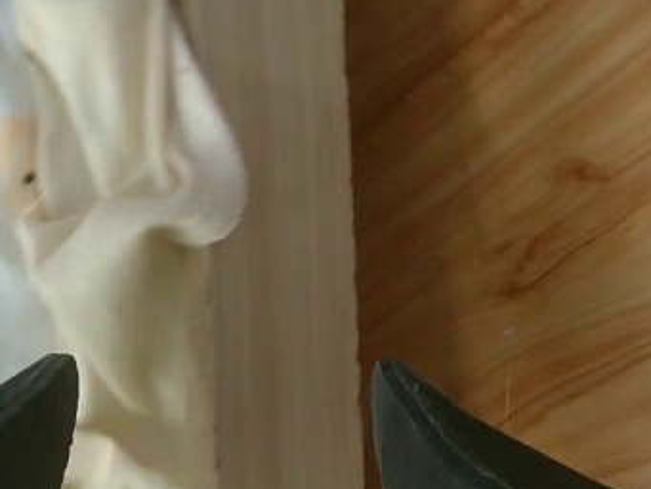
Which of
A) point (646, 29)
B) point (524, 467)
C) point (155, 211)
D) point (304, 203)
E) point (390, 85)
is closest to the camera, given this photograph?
point (524, 467)

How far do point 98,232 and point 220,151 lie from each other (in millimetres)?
35

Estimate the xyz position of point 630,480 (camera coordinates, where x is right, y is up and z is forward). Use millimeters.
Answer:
(90, -70, 226)

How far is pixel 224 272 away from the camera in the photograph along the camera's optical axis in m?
0.177

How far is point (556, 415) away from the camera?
244 mm

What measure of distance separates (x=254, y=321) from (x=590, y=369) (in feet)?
0.373

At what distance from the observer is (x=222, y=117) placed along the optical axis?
171 millimetres

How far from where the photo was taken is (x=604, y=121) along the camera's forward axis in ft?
0.766

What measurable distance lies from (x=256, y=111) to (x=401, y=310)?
13.0cm

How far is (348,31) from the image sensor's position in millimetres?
316

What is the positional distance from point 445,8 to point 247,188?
135 mm

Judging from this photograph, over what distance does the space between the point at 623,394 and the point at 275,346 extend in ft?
0.363

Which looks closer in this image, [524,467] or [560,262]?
[524,467]

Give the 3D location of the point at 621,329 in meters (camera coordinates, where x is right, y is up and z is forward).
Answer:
(0.087, -0.025, 0.228)

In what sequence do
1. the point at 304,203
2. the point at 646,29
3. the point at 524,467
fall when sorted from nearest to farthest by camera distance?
the point at 524,467
the point at 304,203
the point at 646,29

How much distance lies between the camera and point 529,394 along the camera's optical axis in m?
0.251

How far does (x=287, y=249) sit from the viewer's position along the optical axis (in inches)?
7.49

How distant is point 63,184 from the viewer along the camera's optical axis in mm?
183

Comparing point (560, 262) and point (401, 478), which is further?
point (560, 262)

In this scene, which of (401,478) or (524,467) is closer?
(524,467)

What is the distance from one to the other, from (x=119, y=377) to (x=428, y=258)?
14.0cm

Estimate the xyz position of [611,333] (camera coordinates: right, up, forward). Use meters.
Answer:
(0.086, -0.027, 0.231)

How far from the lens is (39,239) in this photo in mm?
180
